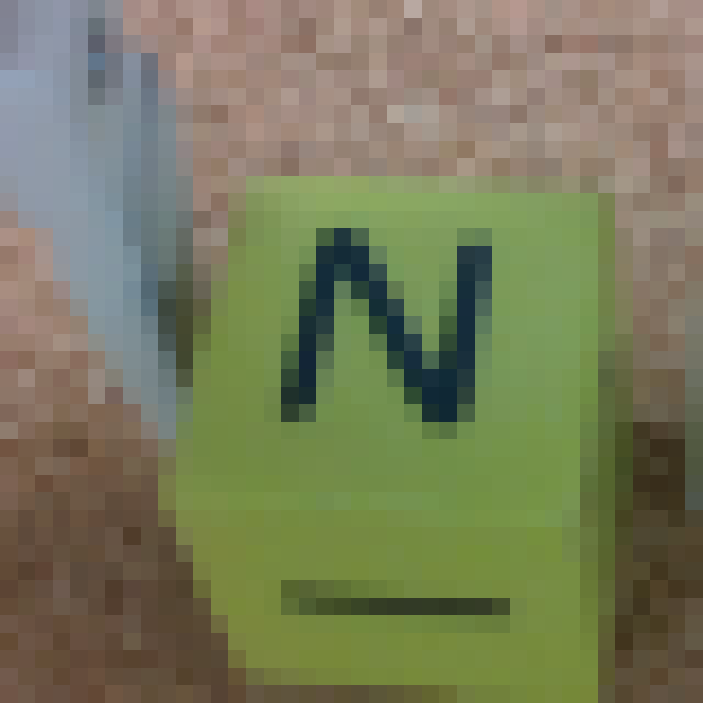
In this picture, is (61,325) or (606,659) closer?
(606,659)

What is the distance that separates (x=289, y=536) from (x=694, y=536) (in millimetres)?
46

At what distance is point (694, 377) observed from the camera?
190mm

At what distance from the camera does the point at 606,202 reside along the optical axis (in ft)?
0.531

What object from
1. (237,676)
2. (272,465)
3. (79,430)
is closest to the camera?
(272,465)

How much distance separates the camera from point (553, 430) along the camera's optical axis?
0.487ft

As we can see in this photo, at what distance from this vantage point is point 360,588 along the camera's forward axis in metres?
0.158

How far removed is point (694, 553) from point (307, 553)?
0.043 m

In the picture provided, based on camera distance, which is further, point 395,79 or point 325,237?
point 395,79

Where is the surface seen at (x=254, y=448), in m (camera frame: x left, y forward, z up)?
(0.008, 0.152, -0.008)

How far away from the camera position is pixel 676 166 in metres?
0.207

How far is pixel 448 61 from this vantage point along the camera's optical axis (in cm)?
22.3

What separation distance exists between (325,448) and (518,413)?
0.016m

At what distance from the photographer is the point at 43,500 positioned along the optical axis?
0.193 m

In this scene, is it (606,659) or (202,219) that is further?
(202,219)

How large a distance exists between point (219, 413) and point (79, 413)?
0.048 metres

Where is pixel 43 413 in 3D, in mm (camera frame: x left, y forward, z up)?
(33, 200, -7)

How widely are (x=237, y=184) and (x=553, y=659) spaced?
0.252 ft

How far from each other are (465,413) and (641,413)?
0.139 ft

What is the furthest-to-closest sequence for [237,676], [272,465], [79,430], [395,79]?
[395,79]
[79,430]
[237,676]
[272,465]

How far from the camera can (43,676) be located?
0.593 ft

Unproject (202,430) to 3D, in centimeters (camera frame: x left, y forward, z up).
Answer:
(1.2, 15.4, -0.7)

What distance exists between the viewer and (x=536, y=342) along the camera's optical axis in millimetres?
154
